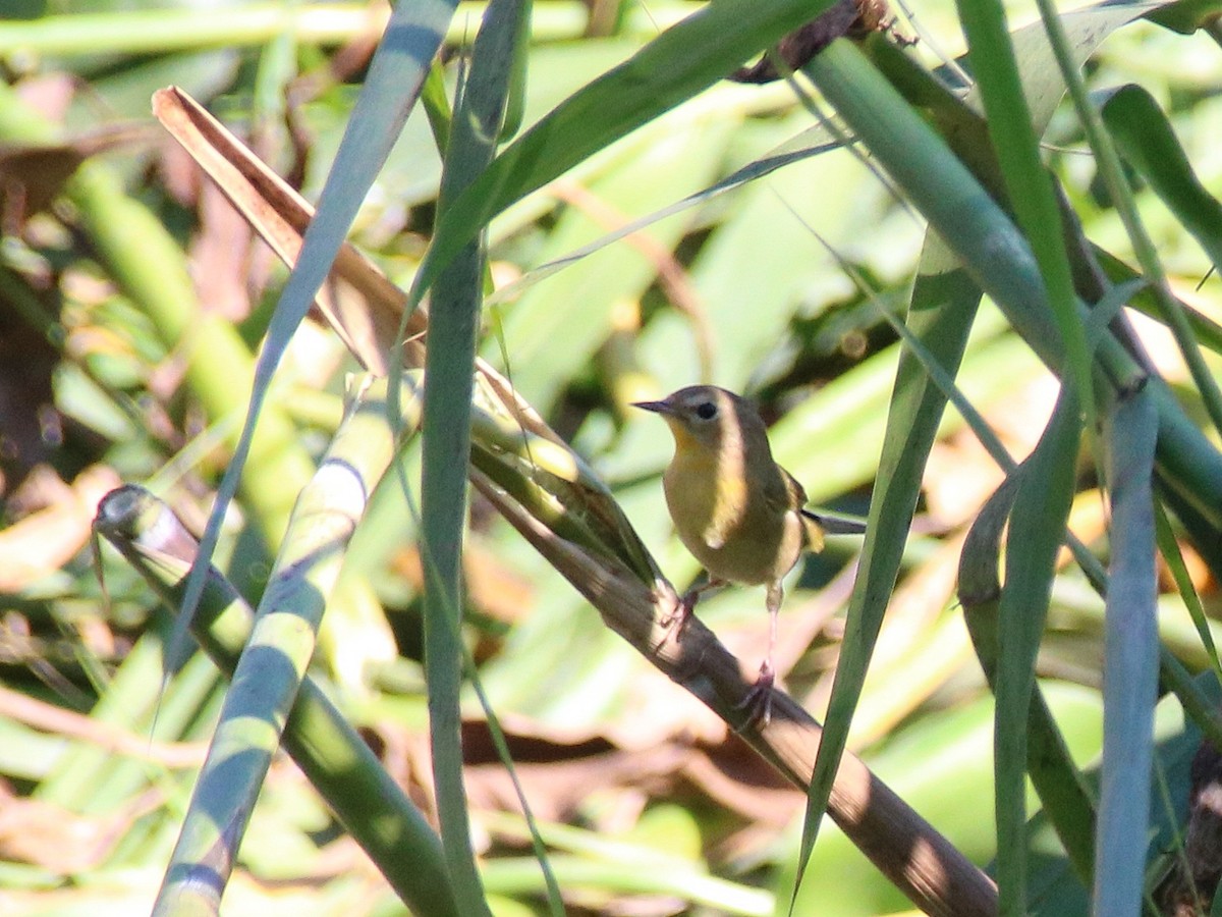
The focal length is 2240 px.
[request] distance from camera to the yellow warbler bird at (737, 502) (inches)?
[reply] 23.0 inches
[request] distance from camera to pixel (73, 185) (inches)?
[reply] 25.0 inches
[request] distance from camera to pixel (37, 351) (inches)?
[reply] 25.9 inches
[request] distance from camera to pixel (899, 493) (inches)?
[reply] 13.2 inches
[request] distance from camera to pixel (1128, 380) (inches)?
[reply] 12.7 inches
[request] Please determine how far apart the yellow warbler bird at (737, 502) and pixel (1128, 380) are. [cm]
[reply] 26.5 centimeters
